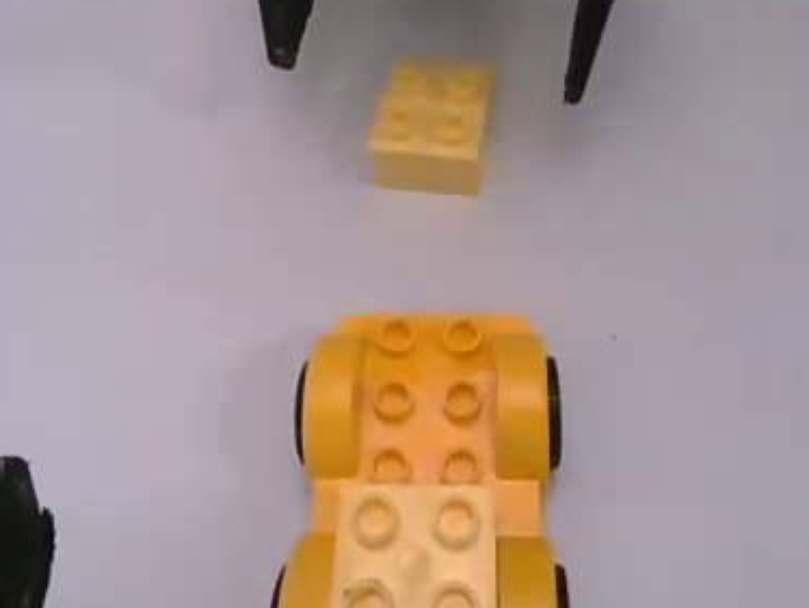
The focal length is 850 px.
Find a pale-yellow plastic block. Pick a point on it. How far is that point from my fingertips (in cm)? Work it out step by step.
Where the fingertips would meet: pixel (448, 509), depth: about 9.5 cm
Pale-yellow plastic block: pixel (414, 596), depth: about 16.0 cm
Forward = object depth - fingertip depth = 16.0 - 9.5 = 6.5 cm
Right of the fingertips: about -0.6 cm
Down from the fingertips: about 4.0 cm
Straight-line distance = sqrt(forward^2 + right^2 + down^2) = sqrt(6.5^2 + (-0.6)^2 + 4.0^2) = 7.7 cm
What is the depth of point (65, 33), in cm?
30.9
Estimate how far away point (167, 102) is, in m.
0.287
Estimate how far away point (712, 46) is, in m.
0.289
